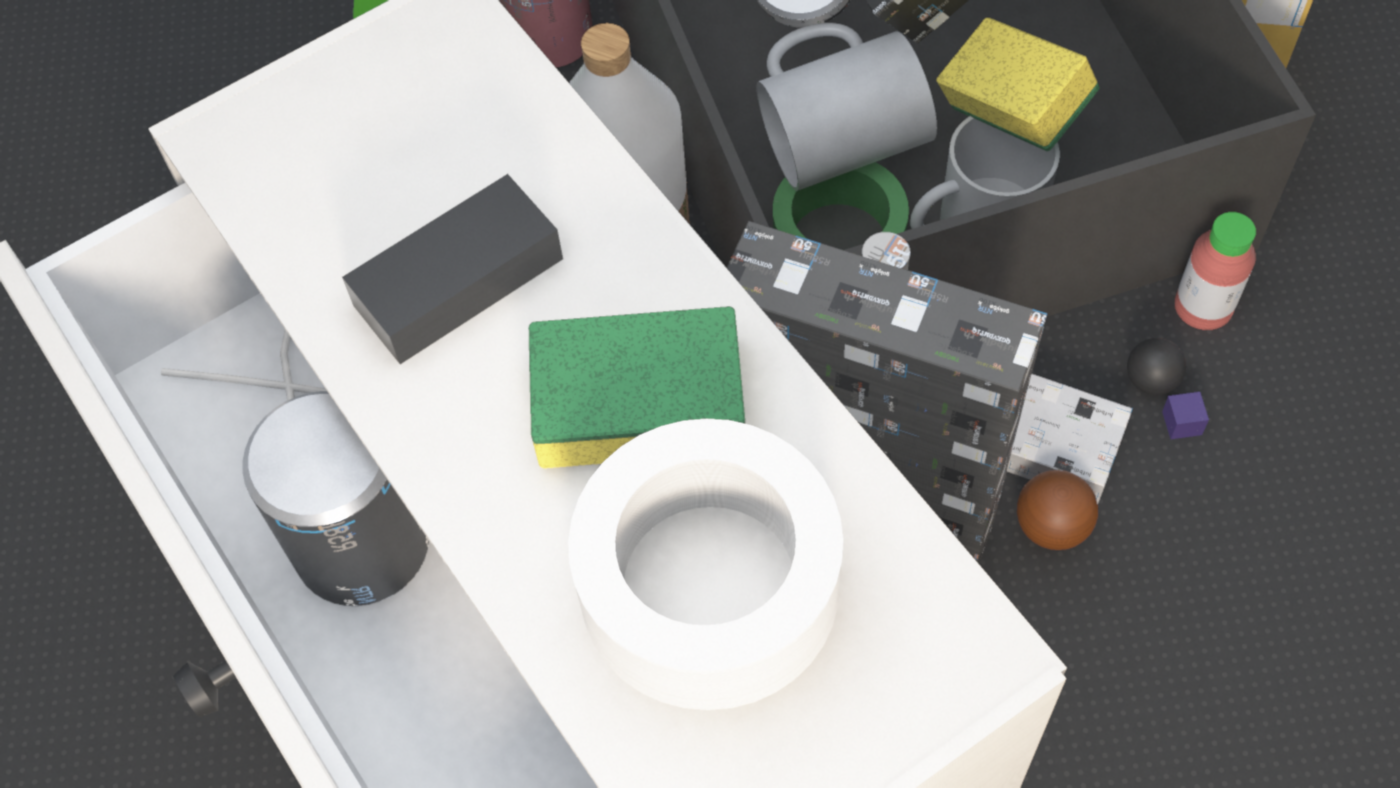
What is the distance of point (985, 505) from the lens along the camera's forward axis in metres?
1.13

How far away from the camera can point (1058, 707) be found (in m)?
1.20

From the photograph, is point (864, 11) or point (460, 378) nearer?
point (460, 378)

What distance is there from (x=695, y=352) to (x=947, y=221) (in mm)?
446

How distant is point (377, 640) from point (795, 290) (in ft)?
1.03

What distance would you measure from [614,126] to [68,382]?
414 millimetres

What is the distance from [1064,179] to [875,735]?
30.60 inches

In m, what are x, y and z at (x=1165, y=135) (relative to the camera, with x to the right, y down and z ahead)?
(0.380, -0.211, 1.429)

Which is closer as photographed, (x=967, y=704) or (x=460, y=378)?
(x=967, y=704)

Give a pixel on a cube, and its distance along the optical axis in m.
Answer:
(1185,415), 1.281 m

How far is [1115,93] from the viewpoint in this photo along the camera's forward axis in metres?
1.45

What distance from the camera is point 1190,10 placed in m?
1.34

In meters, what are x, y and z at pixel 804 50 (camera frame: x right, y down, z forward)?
(0.089, -0.292, 1.487)

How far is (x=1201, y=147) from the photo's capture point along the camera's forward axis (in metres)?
1.22

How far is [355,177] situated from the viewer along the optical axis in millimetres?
889

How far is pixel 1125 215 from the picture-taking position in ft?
4.13

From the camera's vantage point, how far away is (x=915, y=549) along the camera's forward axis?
0.78m

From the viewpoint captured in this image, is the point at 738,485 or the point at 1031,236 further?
the point at 1031,236
